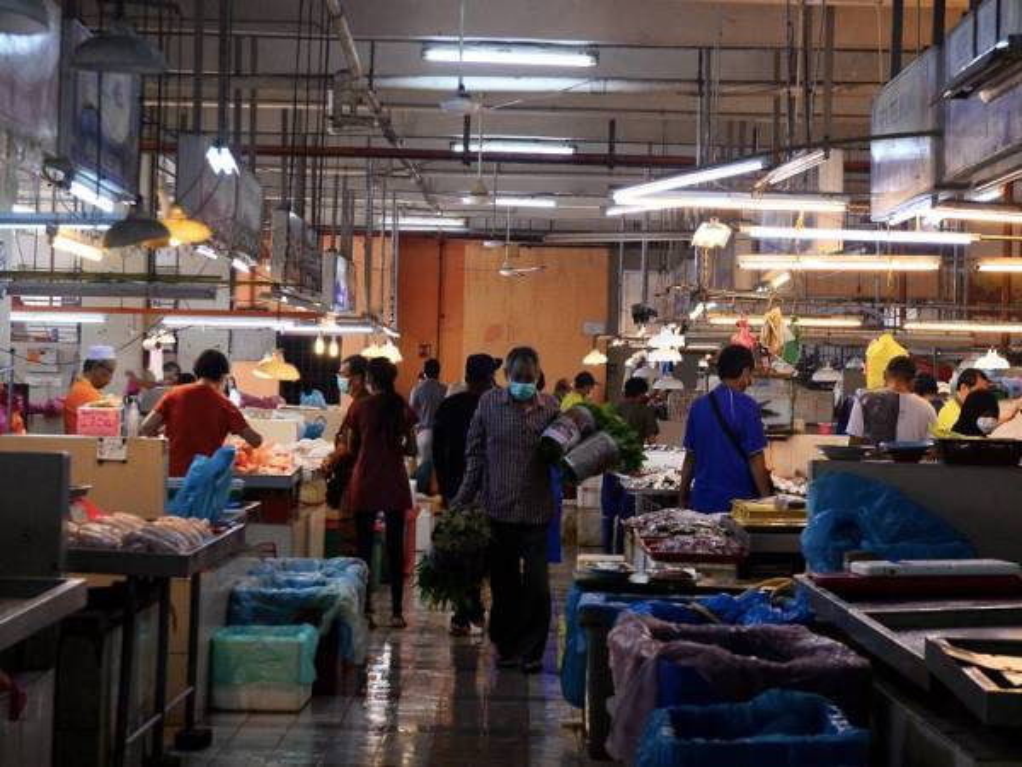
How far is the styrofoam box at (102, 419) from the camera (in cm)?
738.3
